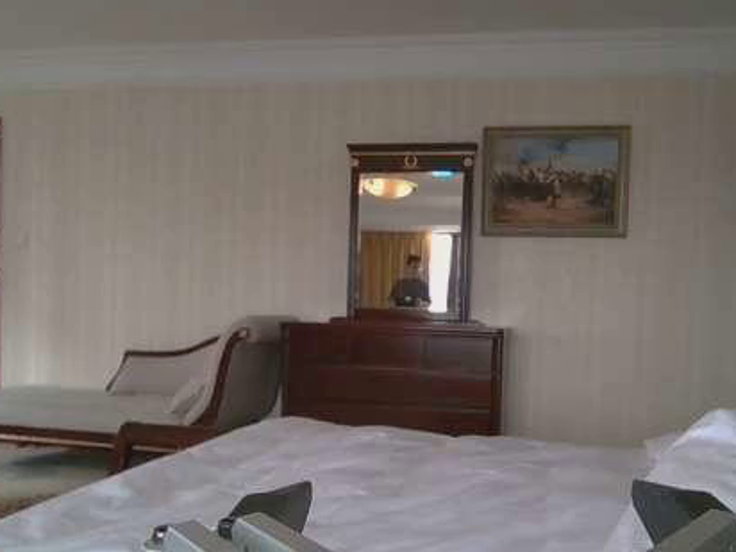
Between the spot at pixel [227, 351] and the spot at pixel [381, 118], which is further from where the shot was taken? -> The spot at pixel [381, 118]
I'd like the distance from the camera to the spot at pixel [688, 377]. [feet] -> 11.7 ft
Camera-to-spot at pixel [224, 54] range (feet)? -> 14.2 ft
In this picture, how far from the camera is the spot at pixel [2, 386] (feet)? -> 15.3 ft
